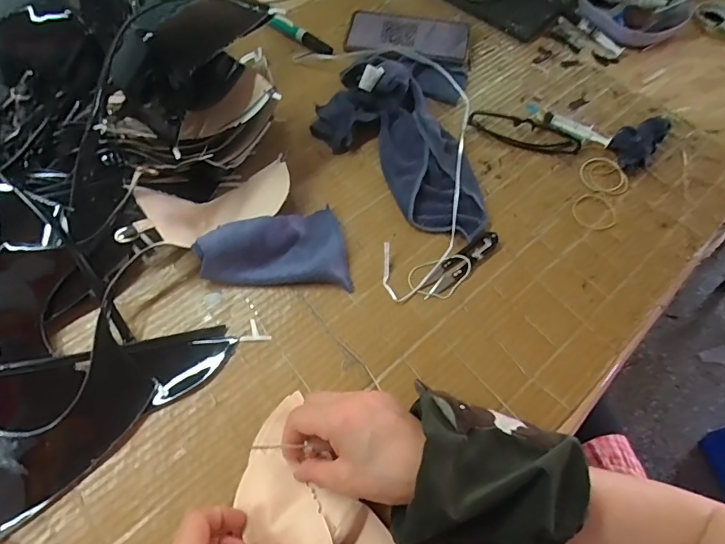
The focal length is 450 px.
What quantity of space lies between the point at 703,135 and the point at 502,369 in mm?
426

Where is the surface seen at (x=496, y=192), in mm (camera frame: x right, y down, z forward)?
(153, -91, 517)

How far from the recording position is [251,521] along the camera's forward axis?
35.1 centimetres

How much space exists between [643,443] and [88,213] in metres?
1.381

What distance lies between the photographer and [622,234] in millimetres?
493

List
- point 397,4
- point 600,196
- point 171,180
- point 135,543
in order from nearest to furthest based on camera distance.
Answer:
1. point 135,543
2. point 171,180
3. point 600,196
4. point 397,4

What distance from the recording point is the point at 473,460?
304 mm

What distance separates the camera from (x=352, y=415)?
0.321m

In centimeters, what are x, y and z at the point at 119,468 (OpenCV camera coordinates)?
(-19.8, 16.0, 37.0)

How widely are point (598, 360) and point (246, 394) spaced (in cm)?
33.1

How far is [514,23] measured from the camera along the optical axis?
0.639m

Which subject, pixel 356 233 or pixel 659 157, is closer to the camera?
pixel 356 233

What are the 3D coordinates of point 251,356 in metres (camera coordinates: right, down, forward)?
(-0.102, 0.077, 0.414)

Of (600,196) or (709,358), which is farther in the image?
(709,358)

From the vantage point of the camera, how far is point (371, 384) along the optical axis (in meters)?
0.410

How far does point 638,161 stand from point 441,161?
23.6cm

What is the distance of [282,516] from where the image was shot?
0.349m

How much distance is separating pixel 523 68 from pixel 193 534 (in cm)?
63.1

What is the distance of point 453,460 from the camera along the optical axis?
296 millimetres

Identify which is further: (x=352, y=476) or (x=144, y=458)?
(x=144, y=458)

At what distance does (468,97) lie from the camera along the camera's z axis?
575 millimetres

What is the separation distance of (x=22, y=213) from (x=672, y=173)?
707 mm

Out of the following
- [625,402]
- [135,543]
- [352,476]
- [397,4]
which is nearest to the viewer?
[352,476]
